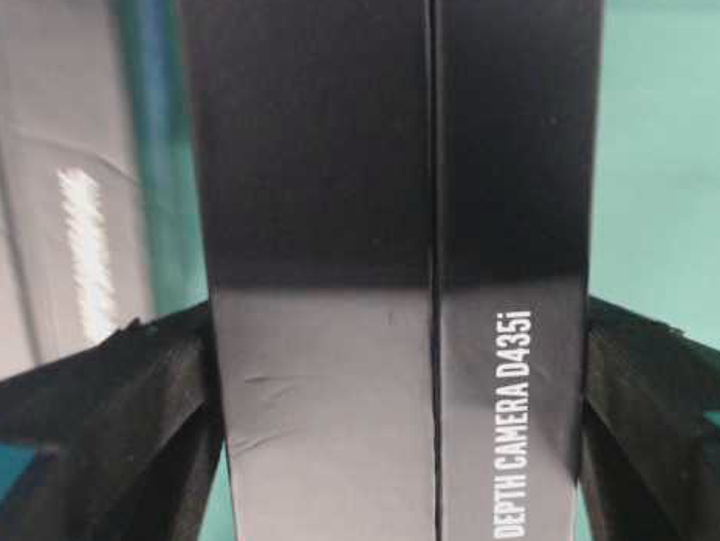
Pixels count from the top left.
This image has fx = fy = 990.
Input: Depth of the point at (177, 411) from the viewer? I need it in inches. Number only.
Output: 5.7
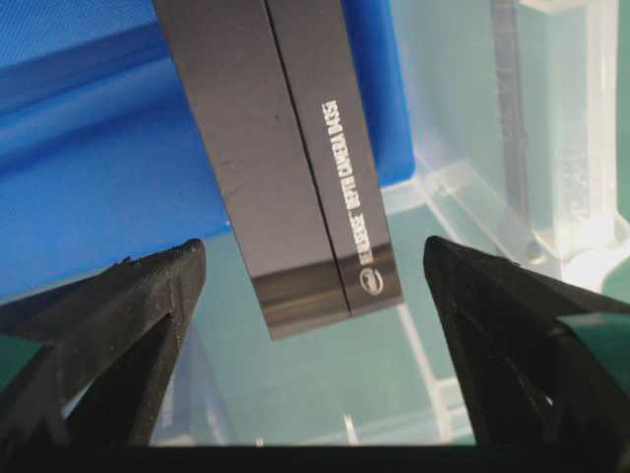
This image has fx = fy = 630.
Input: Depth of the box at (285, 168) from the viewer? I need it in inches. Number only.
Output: 7.9
